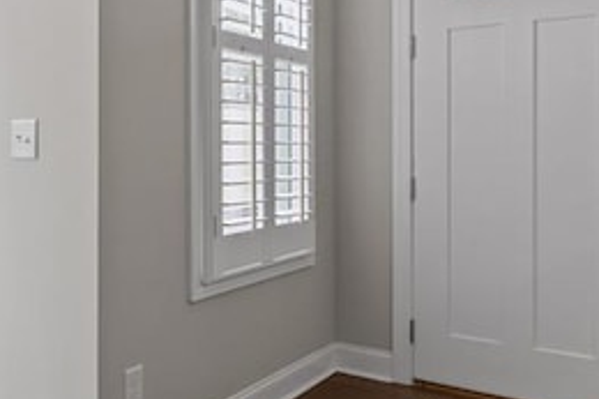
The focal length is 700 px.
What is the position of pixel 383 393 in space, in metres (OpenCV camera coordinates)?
(0.36, 0.85, 3.24)

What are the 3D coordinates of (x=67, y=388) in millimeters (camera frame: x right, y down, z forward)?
(-728, 586, 2147)

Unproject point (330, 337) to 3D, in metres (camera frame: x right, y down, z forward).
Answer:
(0.13, 0.66, 3.48)

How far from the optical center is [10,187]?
2.25 m

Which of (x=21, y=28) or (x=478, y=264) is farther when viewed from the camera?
(x=478, y=264)

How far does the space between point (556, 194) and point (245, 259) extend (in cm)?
131

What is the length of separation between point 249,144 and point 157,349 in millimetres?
852

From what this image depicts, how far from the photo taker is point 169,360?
2.37m

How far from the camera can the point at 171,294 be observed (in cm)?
236

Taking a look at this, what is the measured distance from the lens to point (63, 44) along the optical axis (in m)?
2.09

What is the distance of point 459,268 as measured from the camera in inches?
126

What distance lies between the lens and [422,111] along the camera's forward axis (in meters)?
3.21

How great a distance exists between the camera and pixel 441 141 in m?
3.18

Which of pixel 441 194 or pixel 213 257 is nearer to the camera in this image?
pixel 213 257

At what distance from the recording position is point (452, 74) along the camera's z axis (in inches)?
123

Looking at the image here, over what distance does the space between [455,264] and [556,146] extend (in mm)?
663

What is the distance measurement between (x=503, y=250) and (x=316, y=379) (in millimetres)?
1031

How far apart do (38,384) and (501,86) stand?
217cm

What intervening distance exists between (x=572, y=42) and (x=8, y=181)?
2.24m

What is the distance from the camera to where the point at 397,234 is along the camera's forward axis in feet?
10.9
